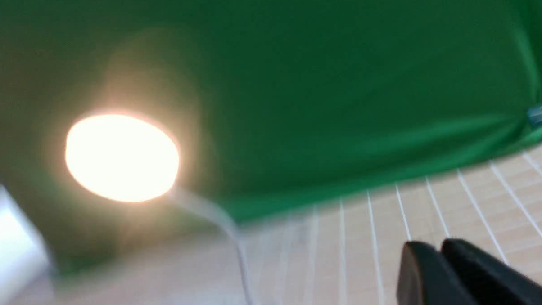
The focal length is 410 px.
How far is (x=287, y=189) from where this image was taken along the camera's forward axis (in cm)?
73.3

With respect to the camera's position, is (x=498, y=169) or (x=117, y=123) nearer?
(x=498, y=169)

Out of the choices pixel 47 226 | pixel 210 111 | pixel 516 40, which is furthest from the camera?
pixel 47 226

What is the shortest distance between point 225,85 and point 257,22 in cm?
11.4

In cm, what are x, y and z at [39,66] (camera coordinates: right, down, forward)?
(-40.0, -14.8, 72.7)

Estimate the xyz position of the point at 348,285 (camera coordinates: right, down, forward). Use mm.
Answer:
(102, 177, 535)

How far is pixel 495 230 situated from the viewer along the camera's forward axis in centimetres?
49.7

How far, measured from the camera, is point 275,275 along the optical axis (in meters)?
0.633

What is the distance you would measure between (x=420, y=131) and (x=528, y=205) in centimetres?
19.2

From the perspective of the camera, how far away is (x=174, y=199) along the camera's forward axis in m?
0.781

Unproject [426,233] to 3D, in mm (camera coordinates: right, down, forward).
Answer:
(213, 111, 553)

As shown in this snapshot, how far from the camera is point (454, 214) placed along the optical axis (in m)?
0.557

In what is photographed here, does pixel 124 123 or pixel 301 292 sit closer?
pixel 301 292

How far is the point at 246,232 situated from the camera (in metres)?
0.790

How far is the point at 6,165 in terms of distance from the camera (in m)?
0.834

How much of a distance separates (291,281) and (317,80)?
310mm

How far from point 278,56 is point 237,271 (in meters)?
0.357

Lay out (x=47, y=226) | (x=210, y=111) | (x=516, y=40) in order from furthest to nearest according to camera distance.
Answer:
(x=47, y=226)
(x=210, y=111)
(x=516, y=40)

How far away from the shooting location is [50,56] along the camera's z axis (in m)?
0.715

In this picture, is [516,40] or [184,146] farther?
[184,146]

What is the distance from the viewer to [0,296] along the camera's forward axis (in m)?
1.037

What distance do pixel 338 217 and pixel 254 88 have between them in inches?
10.23

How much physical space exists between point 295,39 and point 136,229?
52.1 cm
